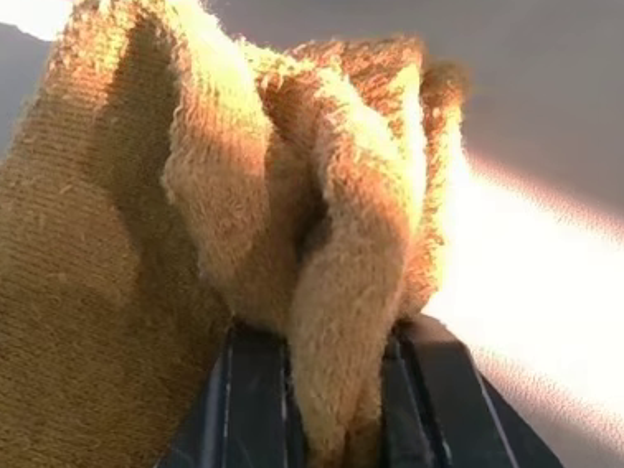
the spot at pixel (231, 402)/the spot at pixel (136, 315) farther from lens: The spot at pixel (136, 315).
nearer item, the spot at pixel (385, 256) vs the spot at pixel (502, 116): The spot at pixel (385, 256).
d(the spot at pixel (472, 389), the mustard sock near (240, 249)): 0.03 meters.
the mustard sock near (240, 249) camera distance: 0.08 meters.
